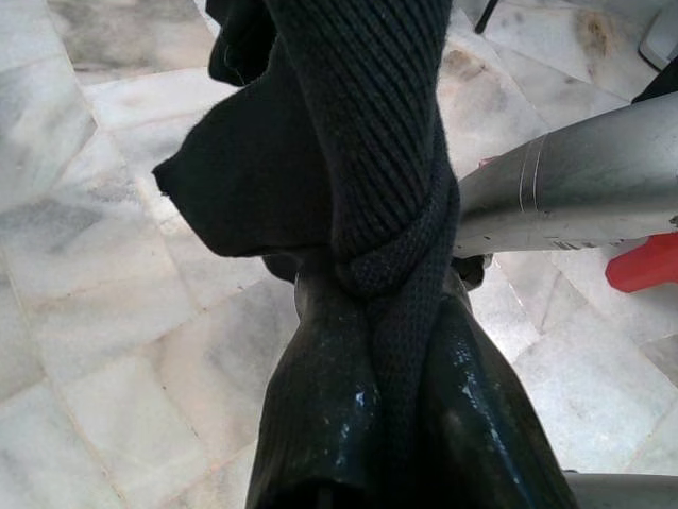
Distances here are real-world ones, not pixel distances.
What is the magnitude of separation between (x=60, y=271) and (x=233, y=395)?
1.300 ft

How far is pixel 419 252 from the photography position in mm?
64

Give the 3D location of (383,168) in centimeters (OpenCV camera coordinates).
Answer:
(0.6, -1.2, 6.1)

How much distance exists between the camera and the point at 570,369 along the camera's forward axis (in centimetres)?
83.6

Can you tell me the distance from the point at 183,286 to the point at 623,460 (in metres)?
0.878

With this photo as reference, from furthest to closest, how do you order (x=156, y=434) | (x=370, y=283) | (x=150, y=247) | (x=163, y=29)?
(x=163, y=29), (x=150, y=247), (x=156, y=434), (x=370, y=283)

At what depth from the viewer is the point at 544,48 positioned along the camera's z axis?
1106 millimetres

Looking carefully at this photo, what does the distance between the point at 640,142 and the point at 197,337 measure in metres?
0.719

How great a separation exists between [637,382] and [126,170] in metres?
1.099

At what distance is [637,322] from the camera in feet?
2.888

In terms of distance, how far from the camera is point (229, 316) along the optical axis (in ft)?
2.626

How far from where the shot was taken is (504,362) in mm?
64

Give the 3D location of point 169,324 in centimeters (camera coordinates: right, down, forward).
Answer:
(-30.7, 12.7, 78.4)

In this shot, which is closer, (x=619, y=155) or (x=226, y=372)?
(x=619, y=155)

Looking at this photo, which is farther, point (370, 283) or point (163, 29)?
point (163, 29)

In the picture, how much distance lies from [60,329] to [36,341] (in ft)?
0.130

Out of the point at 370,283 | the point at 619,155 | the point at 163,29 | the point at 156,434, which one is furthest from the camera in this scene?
the point at 163,29

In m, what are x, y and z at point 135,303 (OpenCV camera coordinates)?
(-0.372, 0.090, 0.791)

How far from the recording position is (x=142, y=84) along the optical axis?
93.6 centimetres

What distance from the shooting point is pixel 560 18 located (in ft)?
3.768

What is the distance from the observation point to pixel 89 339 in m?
0.762

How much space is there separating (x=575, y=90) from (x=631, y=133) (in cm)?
97.0
